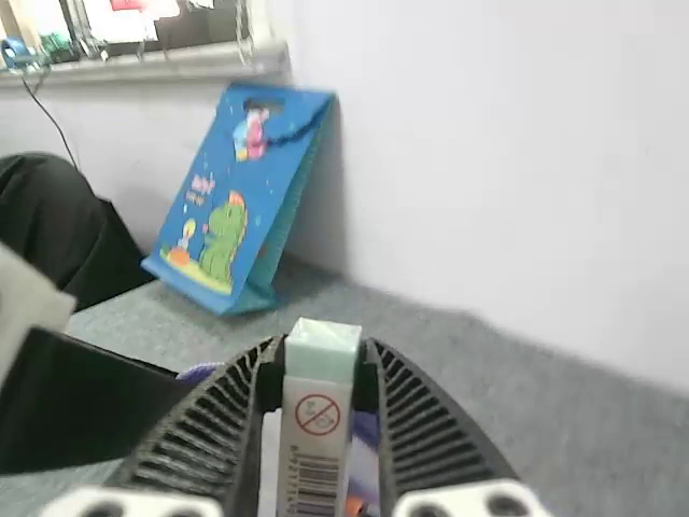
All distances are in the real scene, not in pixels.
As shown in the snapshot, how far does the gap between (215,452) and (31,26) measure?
65.85 inches

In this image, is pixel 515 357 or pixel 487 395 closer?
pixel 487 395

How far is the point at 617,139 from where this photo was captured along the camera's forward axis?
0.366m

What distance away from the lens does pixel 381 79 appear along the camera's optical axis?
0.486 metres

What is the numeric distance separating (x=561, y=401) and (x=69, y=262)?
66.7cm

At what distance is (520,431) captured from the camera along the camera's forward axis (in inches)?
14.14

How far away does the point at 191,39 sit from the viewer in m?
0.718

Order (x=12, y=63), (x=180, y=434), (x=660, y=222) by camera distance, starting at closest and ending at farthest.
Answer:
(x=180, y=434) → (x=660, y=222) → (x=12, y=63)

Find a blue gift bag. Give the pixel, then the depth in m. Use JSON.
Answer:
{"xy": [239, 206], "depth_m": 0.542}

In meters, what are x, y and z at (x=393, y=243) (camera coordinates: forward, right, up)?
(0.541, 0.043, 0.017)

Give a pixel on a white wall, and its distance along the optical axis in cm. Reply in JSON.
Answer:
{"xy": [517, 162], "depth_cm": 42.1}

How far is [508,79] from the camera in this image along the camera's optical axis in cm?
40.5

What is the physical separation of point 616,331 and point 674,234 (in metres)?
0.094

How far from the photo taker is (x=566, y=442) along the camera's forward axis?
1.147ft

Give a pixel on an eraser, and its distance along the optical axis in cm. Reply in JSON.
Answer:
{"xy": [314, 414], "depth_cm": 11.8}

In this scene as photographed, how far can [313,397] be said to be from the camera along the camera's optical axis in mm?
117

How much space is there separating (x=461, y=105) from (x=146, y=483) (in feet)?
1.385

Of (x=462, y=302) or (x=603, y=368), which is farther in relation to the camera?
(x=462, y=302)

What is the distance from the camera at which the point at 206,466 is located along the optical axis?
8.1 centimetres

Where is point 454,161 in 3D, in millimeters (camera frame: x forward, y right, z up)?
(460, 94, 93)
